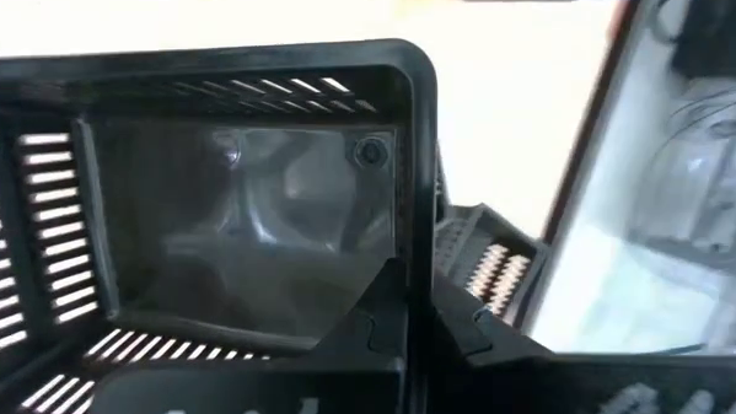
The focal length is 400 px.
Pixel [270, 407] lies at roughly 36 mm from the camera.
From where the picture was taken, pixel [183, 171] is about 197 mm away.
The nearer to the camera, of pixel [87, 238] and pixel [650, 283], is pixel [87, 238].
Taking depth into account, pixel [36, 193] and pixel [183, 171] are 61 mm apart.
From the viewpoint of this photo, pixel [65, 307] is 194 mm away.
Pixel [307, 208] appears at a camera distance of 192 mm.
